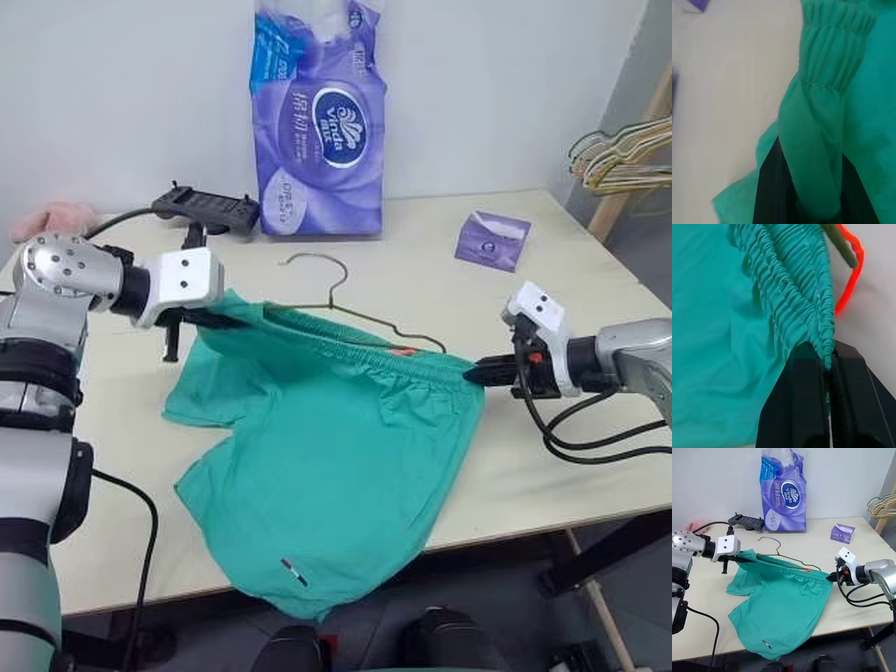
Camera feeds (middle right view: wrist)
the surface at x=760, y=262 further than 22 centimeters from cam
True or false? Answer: False
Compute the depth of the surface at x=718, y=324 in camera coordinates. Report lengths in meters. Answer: Roughly 0.186 meters from the viewpoint.
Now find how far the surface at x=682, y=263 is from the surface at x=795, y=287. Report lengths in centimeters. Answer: ~13.5 centimeters
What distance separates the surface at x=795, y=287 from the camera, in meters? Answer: Looks like 0.115 meters.
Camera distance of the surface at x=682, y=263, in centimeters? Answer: Its depth is about 21.6 centimeters.
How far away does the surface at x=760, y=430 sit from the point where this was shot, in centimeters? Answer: It's roughly 6.4 centimeters from the lens.
